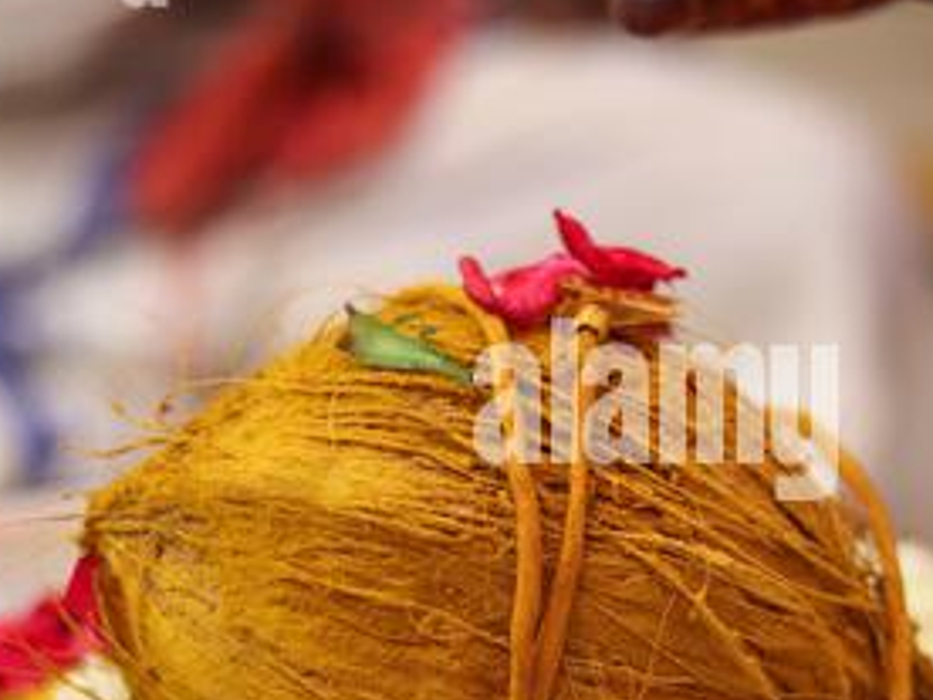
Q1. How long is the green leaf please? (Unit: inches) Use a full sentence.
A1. Judging from the image, the green leaf is about 0.9 inches long.

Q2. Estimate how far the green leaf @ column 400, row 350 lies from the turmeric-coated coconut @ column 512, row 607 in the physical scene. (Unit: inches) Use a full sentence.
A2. The estimated distance from the green leaf @ column 400, row 350 to the turmeric-coated coconut @ column 512, row 607 is 2.0 inches.

